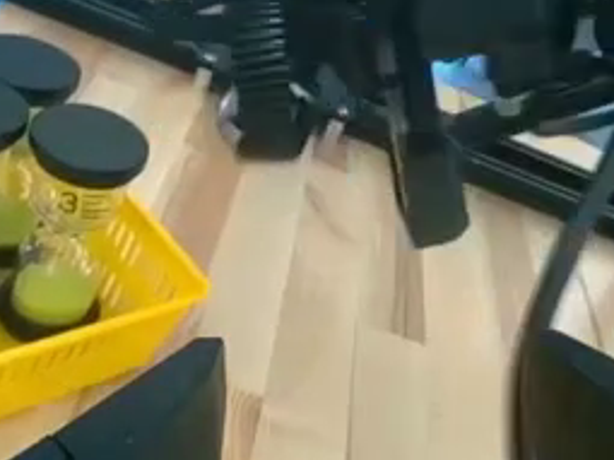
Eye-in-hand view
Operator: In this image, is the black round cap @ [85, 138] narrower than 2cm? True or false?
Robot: false
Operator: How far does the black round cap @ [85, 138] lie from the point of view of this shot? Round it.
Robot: 30cm
